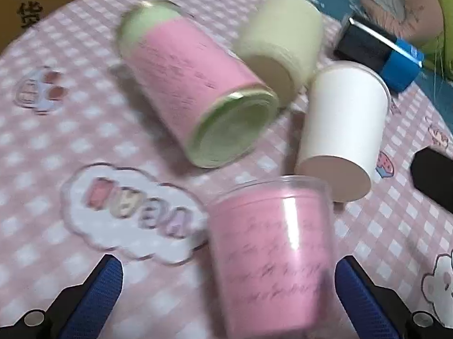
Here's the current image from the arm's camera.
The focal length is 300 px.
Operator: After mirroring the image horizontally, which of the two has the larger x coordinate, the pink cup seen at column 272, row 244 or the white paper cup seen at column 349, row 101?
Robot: the pink cup
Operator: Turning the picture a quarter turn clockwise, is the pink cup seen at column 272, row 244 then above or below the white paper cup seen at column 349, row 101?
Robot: above
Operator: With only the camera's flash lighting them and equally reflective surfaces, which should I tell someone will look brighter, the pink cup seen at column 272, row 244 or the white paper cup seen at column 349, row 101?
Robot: the pink cup
